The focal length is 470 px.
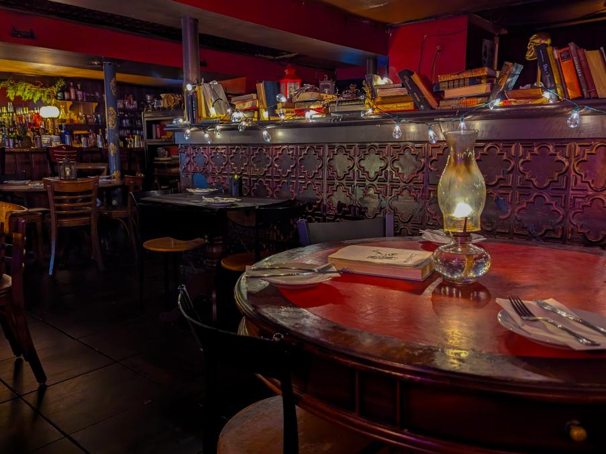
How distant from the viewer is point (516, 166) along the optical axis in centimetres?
275

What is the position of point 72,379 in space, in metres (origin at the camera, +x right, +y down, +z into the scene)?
(-1.26, 0.83, 2.54)

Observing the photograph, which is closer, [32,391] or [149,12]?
[32,391]

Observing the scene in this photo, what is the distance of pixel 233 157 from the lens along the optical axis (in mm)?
4426

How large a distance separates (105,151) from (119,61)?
208 centimetres

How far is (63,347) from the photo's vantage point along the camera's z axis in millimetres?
2974

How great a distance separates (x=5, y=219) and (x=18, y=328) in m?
0.59

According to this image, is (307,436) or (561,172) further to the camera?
(561,172)

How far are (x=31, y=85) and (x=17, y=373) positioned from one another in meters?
9.14

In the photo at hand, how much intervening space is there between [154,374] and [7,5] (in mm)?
6290

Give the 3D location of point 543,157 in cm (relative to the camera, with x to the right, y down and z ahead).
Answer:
(132, -38, 265)

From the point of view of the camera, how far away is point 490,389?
78 cm

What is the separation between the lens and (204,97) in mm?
4343

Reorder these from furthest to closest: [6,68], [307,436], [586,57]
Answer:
[6,68], [586,57], [307,436]

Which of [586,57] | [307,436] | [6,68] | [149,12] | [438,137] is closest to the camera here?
[307,436]

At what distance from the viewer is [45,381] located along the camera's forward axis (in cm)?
249

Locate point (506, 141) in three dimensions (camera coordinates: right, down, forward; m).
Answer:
(1.17, -0.49, 2.78)

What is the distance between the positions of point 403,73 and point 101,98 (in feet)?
32.8

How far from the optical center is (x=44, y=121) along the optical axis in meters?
10.1

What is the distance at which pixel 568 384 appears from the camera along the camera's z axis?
30.2 inches

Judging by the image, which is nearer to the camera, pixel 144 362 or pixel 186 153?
pixel 144 362

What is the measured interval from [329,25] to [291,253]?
572 centimetres

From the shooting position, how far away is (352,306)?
1.16 metres
